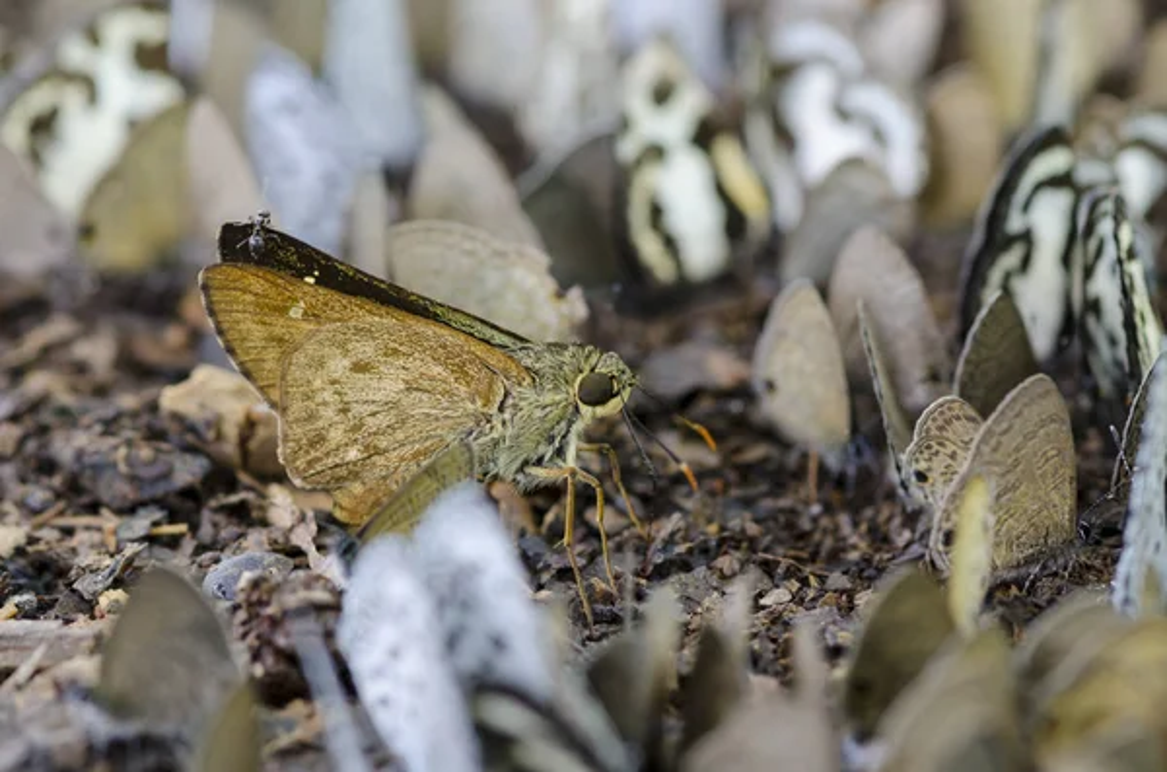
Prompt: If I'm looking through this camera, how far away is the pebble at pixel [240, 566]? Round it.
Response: Roughly 17 centimetres from the viewpoint.

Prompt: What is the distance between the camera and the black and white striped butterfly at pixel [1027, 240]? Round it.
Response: Roughly 19 centimetres.

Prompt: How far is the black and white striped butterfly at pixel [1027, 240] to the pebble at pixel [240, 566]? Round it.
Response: 7 centimetres

